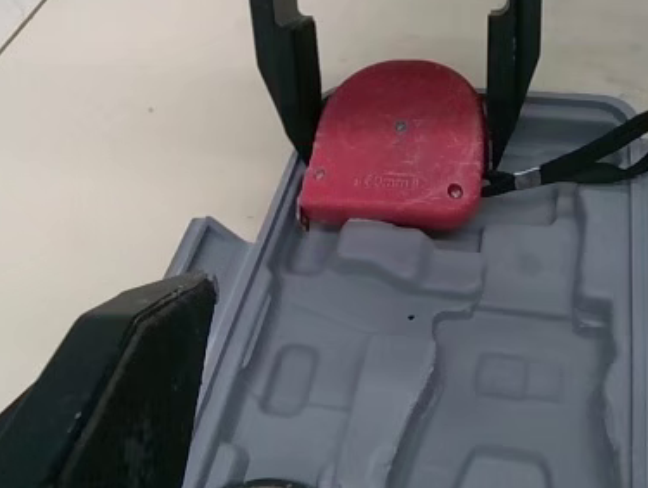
Camera-wise, the point at [438, 246] or the point at [370, 473], which is closer? point at [370, 473]
What distance separates the point at [336, 426] from the camera (centimetres)? Round it. Number only. 19
What depth does the camera see the point at [581, 307] at (centimetres)? Round it. Number only. 19
The point at [408, 90] — depth (centimetres)? Round it. Number only. 22
